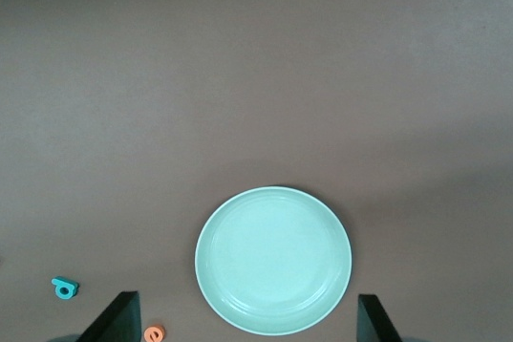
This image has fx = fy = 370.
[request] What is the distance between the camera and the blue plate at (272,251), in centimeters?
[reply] 48.5 centimeters.
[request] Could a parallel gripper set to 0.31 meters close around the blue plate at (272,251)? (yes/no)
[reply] Yes.
